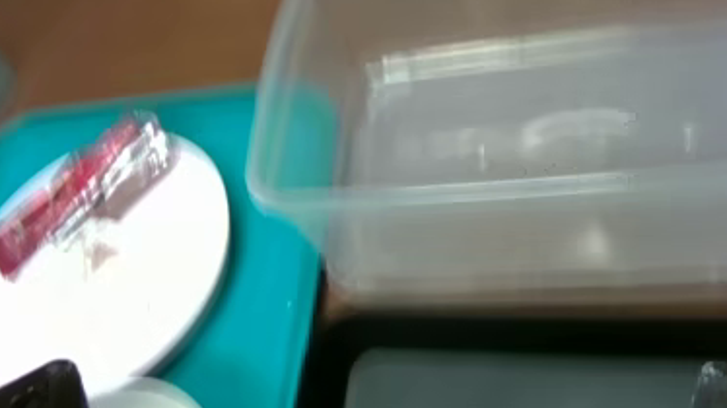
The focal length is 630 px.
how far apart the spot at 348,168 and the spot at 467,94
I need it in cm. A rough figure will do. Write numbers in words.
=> Nine centimetres.
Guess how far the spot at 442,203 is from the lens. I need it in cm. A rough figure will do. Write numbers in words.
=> Twenty-six centimetres.
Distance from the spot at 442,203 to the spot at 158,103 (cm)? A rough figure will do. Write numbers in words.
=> Thirty centimetres.
